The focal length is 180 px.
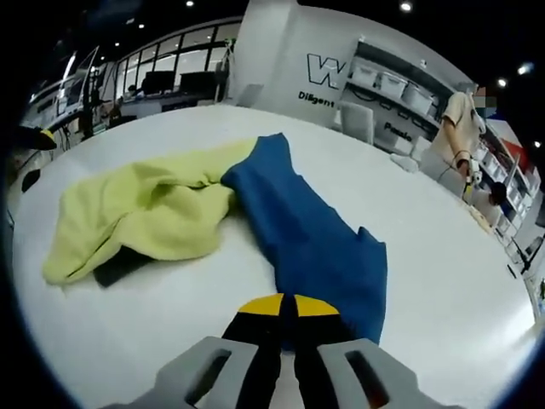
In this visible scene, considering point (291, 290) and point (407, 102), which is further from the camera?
point (407, 102)

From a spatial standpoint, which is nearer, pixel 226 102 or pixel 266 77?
pixel 266 77

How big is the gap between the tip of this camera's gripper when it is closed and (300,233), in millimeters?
51

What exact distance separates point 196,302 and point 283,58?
9.268 ft

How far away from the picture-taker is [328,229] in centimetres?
17.9

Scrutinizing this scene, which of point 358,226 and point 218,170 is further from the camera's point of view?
point 358,226

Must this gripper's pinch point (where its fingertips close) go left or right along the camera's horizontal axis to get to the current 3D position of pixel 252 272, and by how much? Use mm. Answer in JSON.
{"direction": "left", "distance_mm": 34}

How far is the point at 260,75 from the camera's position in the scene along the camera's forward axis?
1882mm

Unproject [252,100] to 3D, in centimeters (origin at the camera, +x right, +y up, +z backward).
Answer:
(-35.1, 133.8, -180.7)

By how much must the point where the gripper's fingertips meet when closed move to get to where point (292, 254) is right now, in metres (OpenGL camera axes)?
(-0.003, 0.022, -0.016)

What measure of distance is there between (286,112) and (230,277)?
8.776 ft

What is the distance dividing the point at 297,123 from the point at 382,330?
0.841 m

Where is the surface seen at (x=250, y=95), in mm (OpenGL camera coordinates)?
(-386, 1453, -1845)

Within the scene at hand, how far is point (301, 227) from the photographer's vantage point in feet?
0.543

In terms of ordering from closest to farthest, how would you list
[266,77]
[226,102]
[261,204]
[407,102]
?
[261,204] < [407,102] < [266,77] < [226,102]

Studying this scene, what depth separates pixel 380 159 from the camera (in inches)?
23.58

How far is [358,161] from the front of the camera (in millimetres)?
471

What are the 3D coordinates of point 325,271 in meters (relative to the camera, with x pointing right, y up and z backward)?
(0.034, -0.045, -0.132)

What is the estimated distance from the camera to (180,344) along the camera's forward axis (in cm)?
7.5

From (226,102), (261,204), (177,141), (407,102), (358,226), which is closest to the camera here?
(261,204)

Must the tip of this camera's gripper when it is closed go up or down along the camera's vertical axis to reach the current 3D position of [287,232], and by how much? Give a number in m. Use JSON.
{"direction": "up", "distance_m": 0.038}

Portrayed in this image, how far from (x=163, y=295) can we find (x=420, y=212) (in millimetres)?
445

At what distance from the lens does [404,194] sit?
1.193 feet

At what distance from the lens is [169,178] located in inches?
5.65

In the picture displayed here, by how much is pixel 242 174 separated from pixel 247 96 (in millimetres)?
2250

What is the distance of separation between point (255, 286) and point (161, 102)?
2293mm

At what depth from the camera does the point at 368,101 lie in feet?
6.278
